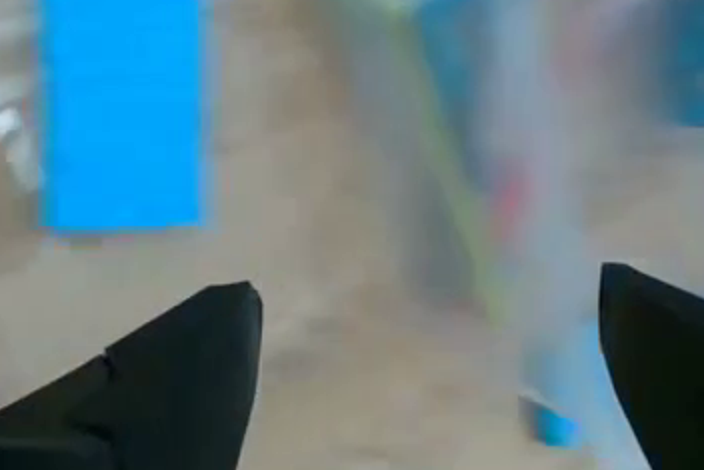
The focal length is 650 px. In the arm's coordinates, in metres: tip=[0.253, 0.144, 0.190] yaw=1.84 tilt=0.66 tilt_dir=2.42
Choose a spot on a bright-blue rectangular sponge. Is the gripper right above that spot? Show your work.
Bright-blue rectangular sponge: pixel (125, 19)
Spot straight below the gripper: (142, 223)
Offset right in the image ~ -0.008 m
Offset up in the image ~ 0.082 m
Image right, in the arm's axes = (cos(yaw), sin(yaw)) = (cos(1.84), sin(1.84)) = (-0.266, 0.964)
Image up, in the arm's axes = (-sin(yaw), cos(yaw)) = (-0.964, -0.266)
Move = offset right * image right + offset up * image up = -0.008 * (-0.266, 0.964) + 0.082 * (-0.964, -0.266) = (-0.077, -0.030) m
Goal = tip + move = (0.253, 0.144) + (-0.077, -0.030) = (0.176, 0.114) m
Length of the move = sqrt((-0.077)**2 + (-0.030)**2) = 0.083 m
Lined up (within 0.02 m)? 0.083 >= 0.02, so no
